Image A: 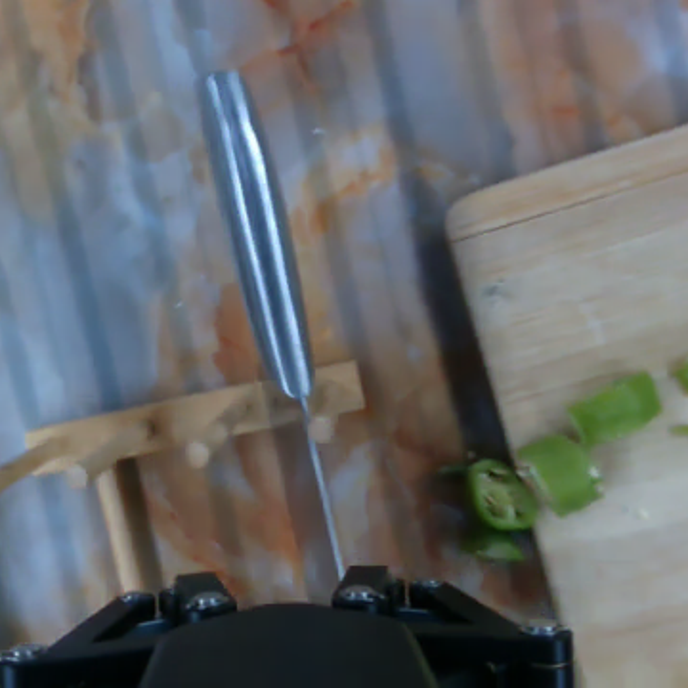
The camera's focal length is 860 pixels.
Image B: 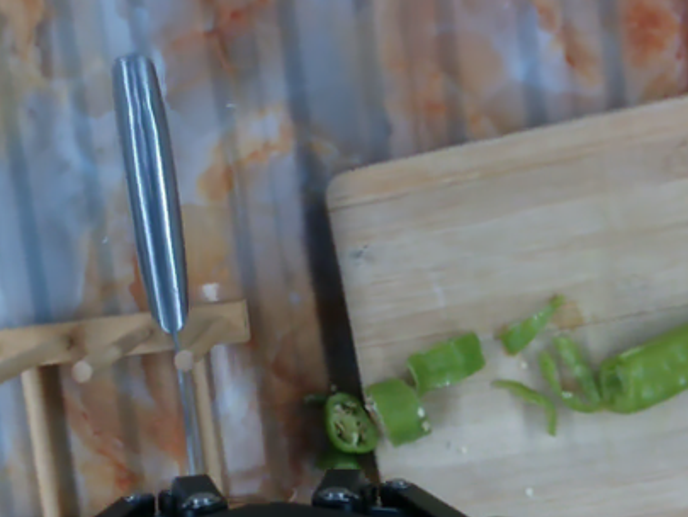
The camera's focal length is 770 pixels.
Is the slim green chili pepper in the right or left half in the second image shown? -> right
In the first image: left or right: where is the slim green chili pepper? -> right
